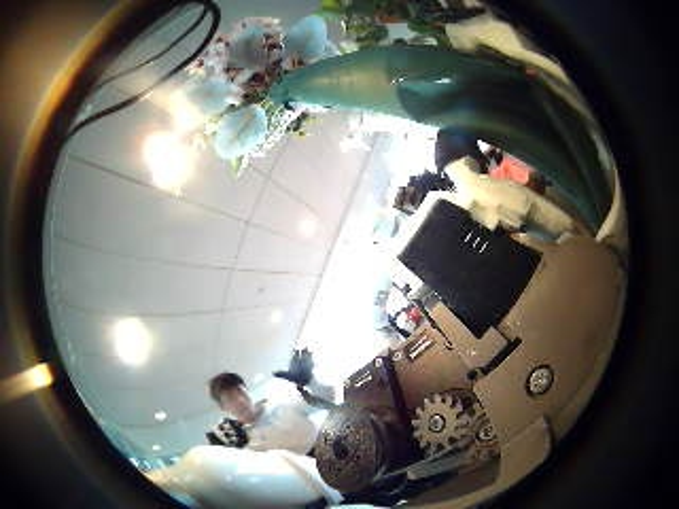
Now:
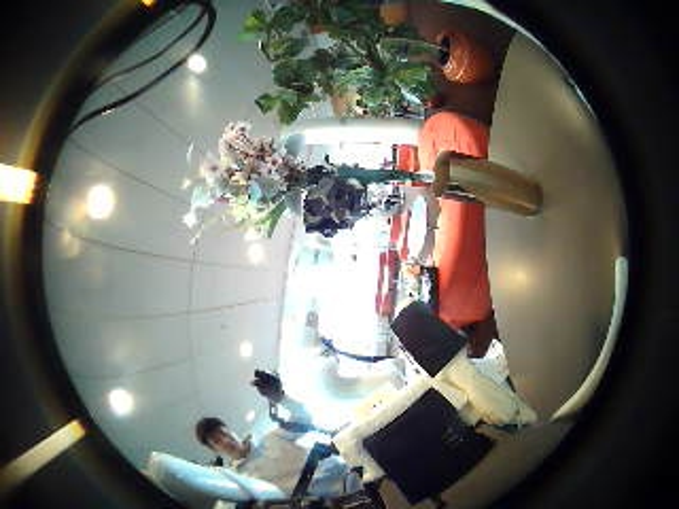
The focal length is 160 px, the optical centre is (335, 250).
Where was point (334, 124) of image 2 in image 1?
[402, 113]
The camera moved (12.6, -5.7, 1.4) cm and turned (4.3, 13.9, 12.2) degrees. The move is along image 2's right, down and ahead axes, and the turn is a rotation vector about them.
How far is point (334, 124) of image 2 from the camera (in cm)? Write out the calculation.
Match in image 1: (402, 113)
Lens distortion: too large to triangulate
Estimated depth ≈ 248.3 cm
